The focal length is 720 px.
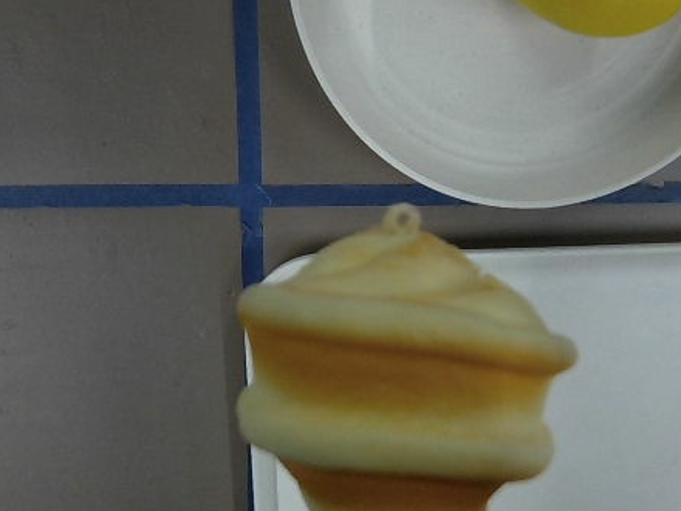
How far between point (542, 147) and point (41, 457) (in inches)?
10.91

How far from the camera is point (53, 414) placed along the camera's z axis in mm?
342

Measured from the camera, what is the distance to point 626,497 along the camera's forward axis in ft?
1.252

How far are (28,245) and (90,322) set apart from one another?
44 mm

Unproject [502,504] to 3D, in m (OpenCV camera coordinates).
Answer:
(0.085, 0.130, 0.377)

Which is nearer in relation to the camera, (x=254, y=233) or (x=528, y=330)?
(x=528, y=330)

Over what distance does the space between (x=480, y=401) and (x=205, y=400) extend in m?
0.252

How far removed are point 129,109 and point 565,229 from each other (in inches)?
7.92

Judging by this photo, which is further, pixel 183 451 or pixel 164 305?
pixel 183 451

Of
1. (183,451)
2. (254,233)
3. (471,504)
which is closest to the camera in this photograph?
(471,504)

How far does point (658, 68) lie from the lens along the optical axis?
0.305 m

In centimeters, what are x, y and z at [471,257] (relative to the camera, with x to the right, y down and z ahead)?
(5.9, 0.1, 32.8)

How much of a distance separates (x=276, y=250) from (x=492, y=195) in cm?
9.8

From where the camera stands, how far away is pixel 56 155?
0.304 m

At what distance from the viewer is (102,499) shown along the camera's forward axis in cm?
35.9

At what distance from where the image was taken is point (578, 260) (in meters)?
0.336

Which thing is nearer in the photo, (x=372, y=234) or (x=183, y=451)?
(x=372, y=234)

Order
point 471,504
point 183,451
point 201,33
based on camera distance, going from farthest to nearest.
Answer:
point 183,451, point 201,33, point 471,504

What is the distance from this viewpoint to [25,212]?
0.311 meters

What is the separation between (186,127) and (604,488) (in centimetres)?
27.9

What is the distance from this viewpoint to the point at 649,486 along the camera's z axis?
380 mm

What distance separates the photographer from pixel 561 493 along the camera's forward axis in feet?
1.239

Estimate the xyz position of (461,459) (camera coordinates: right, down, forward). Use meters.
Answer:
(0.019, 0.032, 0.113)
